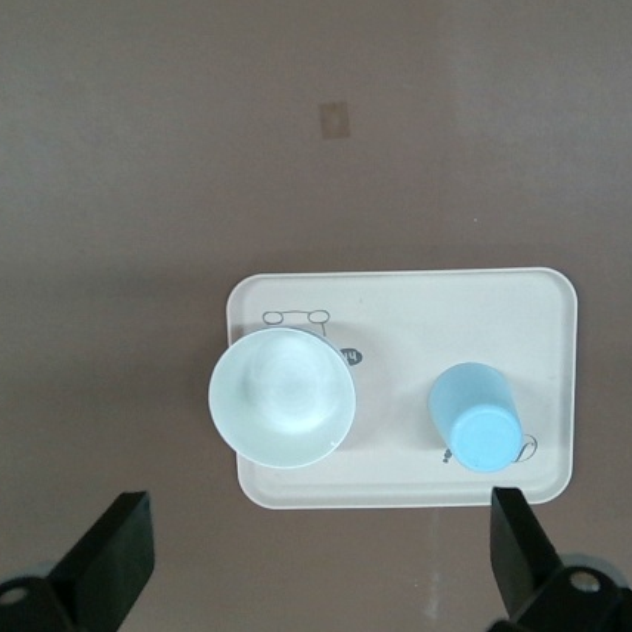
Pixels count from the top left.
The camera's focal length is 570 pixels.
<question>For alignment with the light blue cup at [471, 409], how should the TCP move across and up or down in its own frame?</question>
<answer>Go 9.4 centimetres right and 5.7 centimetres down.</answer>
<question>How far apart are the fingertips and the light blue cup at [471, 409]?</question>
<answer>The gap is 28.8 centimetres.</answer>
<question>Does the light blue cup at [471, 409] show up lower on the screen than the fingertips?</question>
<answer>No.</answer>
